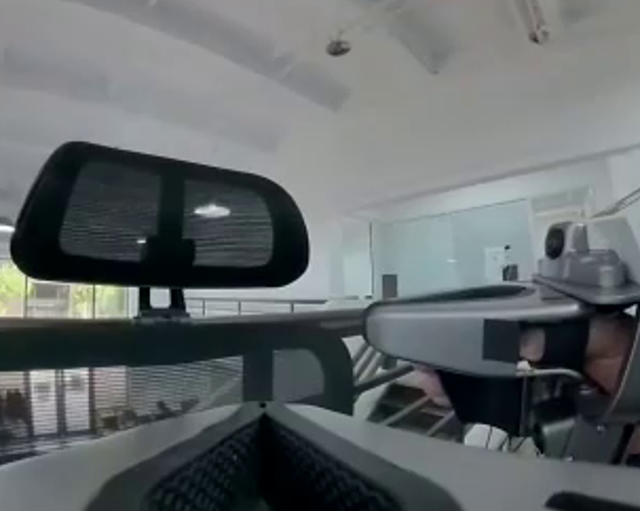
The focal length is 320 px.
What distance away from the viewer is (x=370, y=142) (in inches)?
159.74

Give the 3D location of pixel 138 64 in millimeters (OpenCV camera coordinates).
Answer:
(-2024, -2239, 2937)

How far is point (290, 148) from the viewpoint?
4.886 meters

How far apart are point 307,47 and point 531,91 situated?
240.8 centimetres

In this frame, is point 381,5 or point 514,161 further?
point 514,161

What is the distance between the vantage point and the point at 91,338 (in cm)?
27.8

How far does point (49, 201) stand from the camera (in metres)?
0.236

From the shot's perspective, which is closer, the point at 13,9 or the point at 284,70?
the point at 13,9

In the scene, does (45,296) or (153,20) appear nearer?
(153,20)

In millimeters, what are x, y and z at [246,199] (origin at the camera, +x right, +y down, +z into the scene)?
(-101, -78, 426)

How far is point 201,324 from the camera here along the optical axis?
1.234 feet

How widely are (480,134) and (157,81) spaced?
3.805 meters

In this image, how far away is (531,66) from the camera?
2.796 m

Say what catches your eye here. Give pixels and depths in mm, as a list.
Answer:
- headrest (161, 218): 360 mm

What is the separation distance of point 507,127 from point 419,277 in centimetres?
265.0

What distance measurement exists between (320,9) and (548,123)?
98.06 inches

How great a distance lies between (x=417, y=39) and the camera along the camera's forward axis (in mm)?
2977

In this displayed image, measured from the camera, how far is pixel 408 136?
373.8cm
